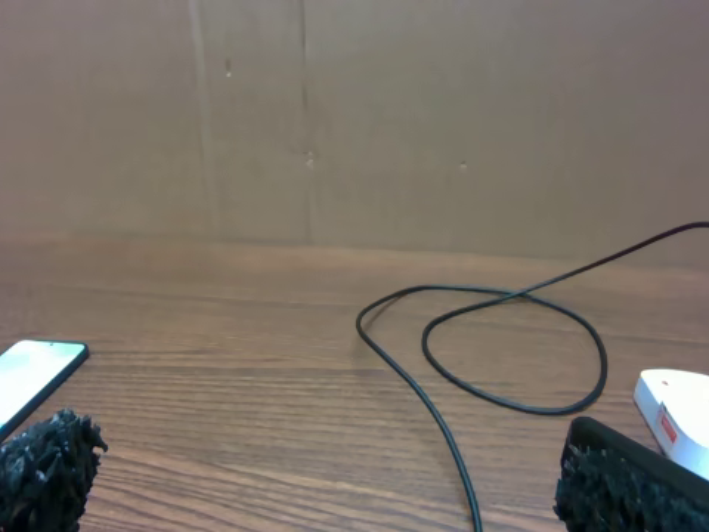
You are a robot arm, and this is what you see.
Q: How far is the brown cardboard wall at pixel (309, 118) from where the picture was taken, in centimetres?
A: roughly 58.5 centimetres
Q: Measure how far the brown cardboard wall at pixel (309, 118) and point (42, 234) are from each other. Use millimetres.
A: roughly 460 millimetres
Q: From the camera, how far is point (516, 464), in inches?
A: roughly 12.5 inches
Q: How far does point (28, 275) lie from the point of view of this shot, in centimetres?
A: roughly 58.0 centimetres
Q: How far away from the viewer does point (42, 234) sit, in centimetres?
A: roughly 70.7 centimetres
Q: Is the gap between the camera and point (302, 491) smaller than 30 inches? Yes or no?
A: yes
